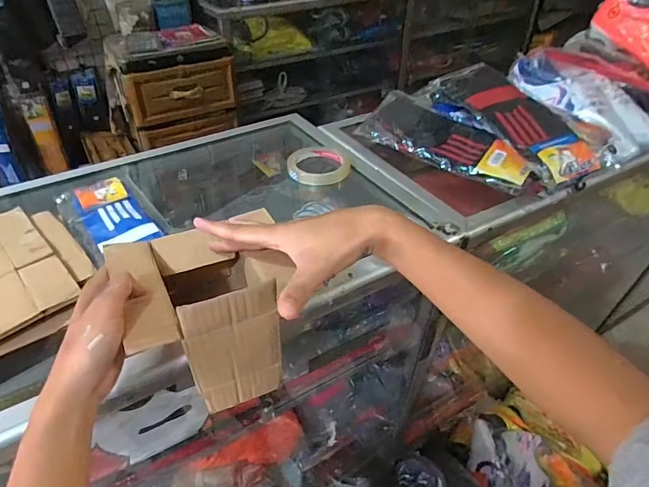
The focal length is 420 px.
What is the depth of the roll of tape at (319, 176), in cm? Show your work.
Endpoints: (286, 166), (351, 166)
Physical span ≈ 10.4 cm
Span in pixels = 351 − 286 = 65 px
Distance from the camera = focal length × physical span / span in pixels = 420 × 10.4 / 65 = 67.2 cm
